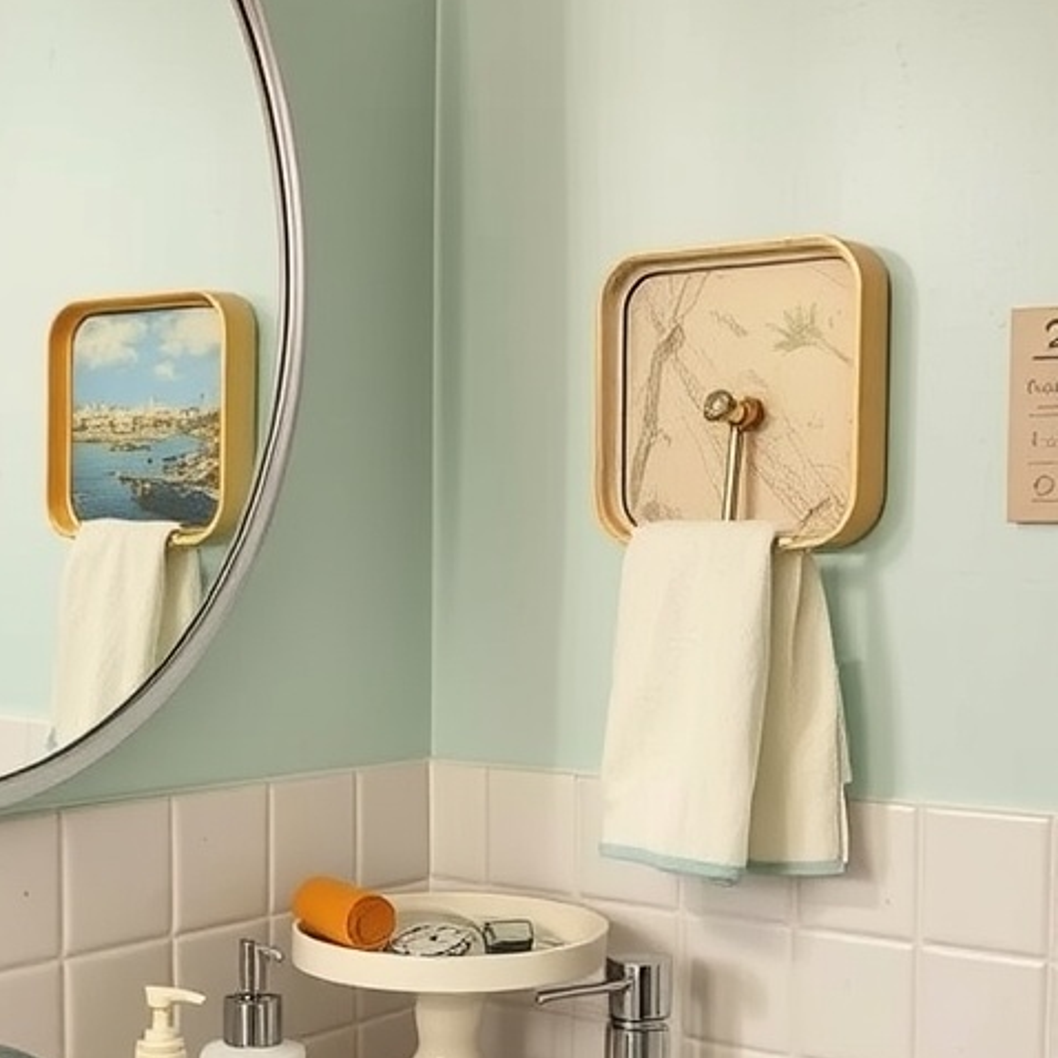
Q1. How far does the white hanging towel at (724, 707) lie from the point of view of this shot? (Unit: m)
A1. 2.03 m

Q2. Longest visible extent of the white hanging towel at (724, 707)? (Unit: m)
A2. 0.22 m

